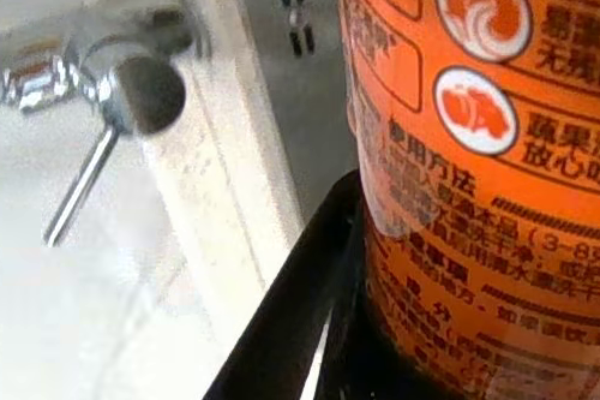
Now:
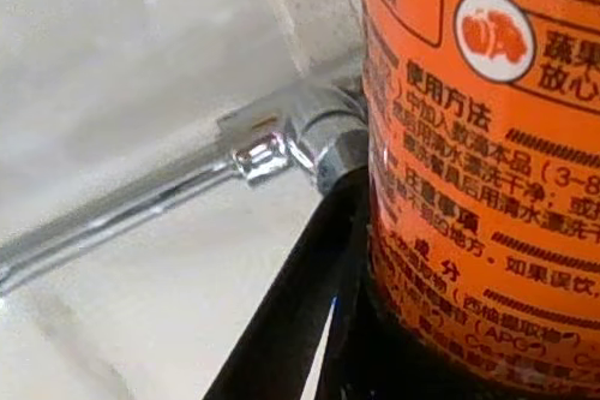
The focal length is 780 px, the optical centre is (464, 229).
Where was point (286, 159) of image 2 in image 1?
[66, 86]
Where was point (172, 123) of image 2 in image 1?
out of view
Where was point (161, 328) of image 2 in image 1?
out of view
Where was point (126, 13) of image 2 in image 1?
out of view
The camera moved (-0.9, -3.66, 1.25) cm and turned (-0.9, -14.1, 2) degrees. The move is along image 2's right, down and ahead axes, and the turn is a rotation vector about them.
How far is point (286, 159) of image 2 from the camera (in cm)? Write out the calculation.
Match in image 1: (66, 86)
Lens distortion: small
Without the rotation = (66, 86) rotated by (0.9, 14.1, -2) degrees = (280, 96)
Parallax in y = 96 - 159 = -63 px
Pixels from centre = 96 - 229 = -133 px
Depth = (focal length · move down - pixels from centre · move ahead) / parallax = (780 · (-3.66) - (-133) · 1.25) / (-63) = (-2854.8 - (-166.25)) / (-63) = -2688.55 / (-63) = 42.7 cm
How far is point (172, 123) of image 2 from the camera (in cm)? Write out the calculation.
Match in image 1: out of view, so can't triangulate
Estimated depth ≈ 47.2 cm
